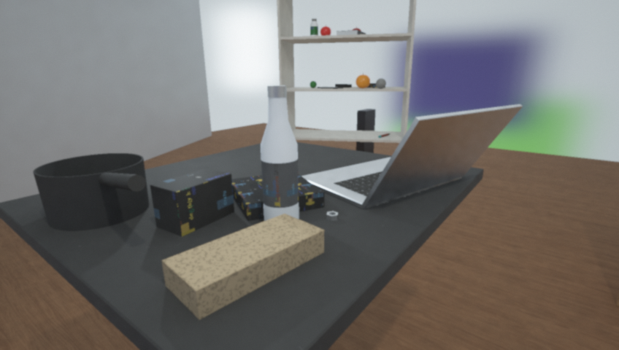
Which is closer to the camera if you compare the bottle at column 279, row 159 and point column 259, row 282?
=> point column 259, row 282
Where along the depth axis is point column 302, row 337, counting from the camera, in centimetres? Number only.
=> 33.2
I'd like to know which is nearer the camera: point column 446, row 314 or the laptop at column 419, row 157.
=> laptop at column 419, row 157
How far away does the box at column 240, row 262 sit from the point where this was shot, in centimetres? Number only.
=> 39.5
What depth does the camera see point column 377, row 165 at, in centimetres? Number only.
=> 90.1
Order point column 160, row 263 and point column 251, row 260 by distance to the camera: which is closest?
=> point column 251, row 260
